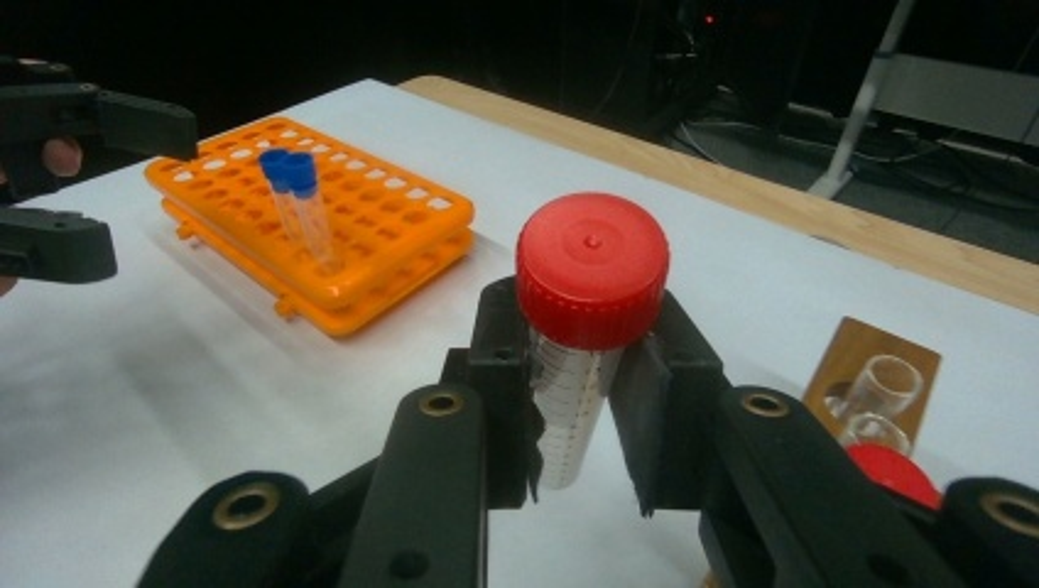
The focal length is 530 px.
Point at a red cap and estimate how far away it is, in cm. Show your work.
Location: (594, 256)
Endpoints: (593, 194), (593, 349)
Size in pixels = 349 - 194 = 155 px
True size ≈ 2.2 cm
Distance = focal length × true size / size in pixels = 530 × 2.2 / 155 = 7.5 cm
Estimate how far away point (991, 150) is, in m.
1.669
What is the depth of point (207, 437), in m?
0.280
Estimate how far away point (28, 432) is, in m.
0.285
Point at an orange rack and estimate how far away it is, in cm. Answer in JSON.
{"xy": [398, 216], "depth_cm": 34.7}
